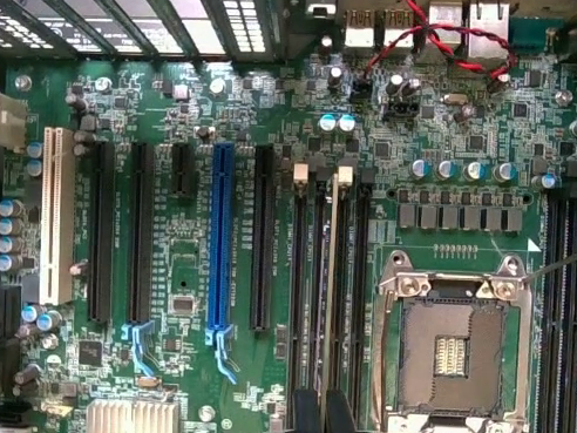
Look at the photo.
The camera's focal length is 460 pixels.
<question>Give me the depth of point column 153, row 392. Give it in centimeters.</question>
<answer>Its depth is about 23.2 cm.</answer>
<question>please estimate depth for point column 175, row 107
Give it in centimeters.</question>
<answer>23.5 cm, roughly.</answer>
<question>please estimate depth for point column 433, row 362
Give it in centimeters.</question>
<answer>Close to 22.7 cm.</answer>
<question>Checking: how far is point column 40, row 248 from my camera right now (centimeters)?</question>
<answer>Close to 23.5 cm.</answer>
<question>How far into the scene is point column 241, row 400, counting from the camera (centimeters)?</question>
<answer>Close to 23.1 cm.</answer>
<question>How far away from the viewer does point column 271, row 342 sit (centimeters)?</question>
<answer>Approximately 23.1 cm.</answer>
<question>So is point column 545, row 378 further from the camera than 15 cm, would you say? Answer yes or no.</question>
<answer>yes</answer>
